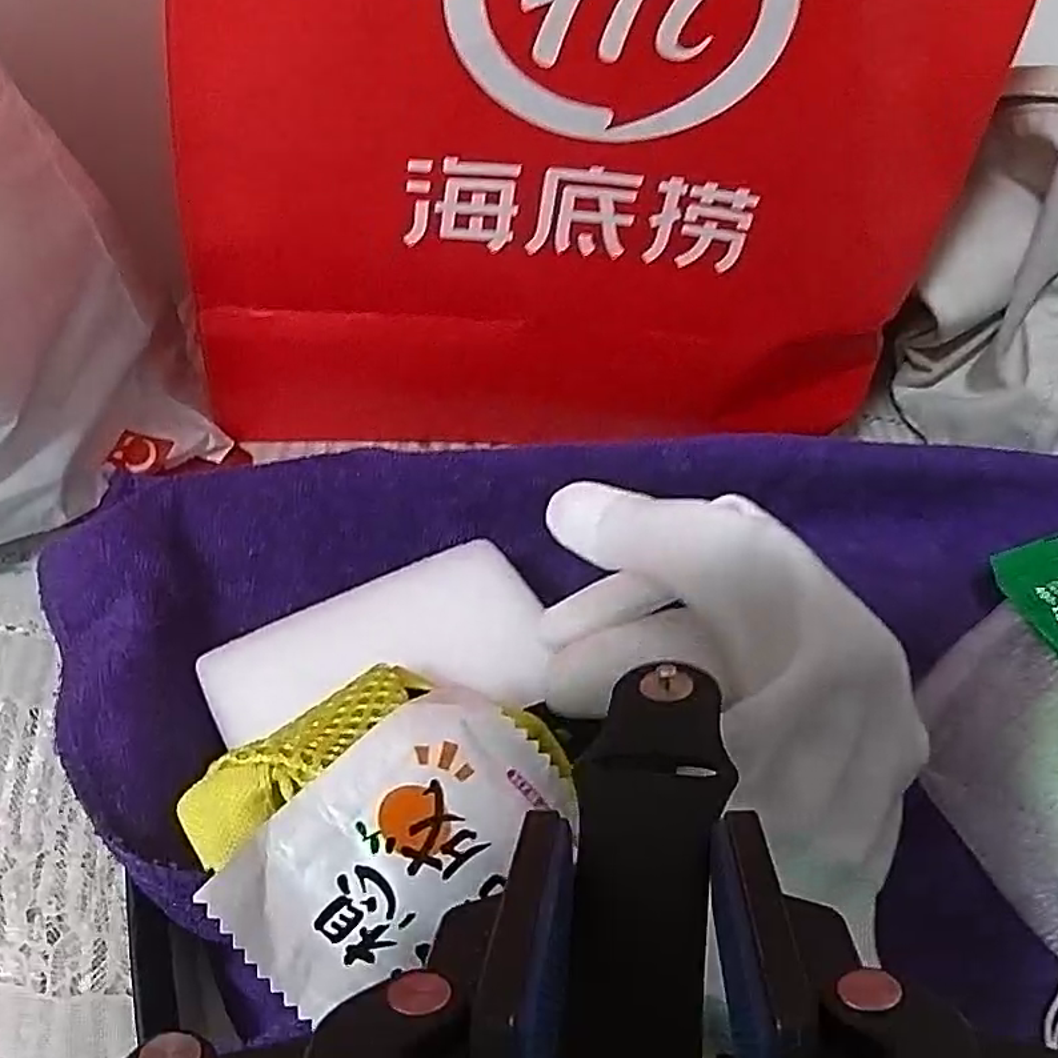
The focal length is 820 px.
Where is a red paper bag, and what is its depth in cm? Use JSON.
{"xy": [596, 48], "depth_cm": 16.2}
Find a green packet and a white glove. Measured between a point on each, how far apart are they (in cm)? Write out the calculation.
Green packet: at (1054, 584), depth ≈ 23.1 cm
White glove: at (825, 740), depth ≈ 17.8 cm
Offset across the image ≈ 9.6 cm
Depth offset = 23.1 - 17.8 = 5.3 cm
Total distance = √(offset across the image² + depth offset²) = √(9.6² + 5.3²) = 11.0 cm
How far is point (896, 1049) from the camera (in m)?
0.07
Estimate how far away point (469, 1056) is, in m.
0.07
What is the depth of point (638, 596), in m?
0.17
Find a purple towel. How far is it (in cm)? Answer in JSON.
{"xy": [181, 565], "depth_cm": 17.8}
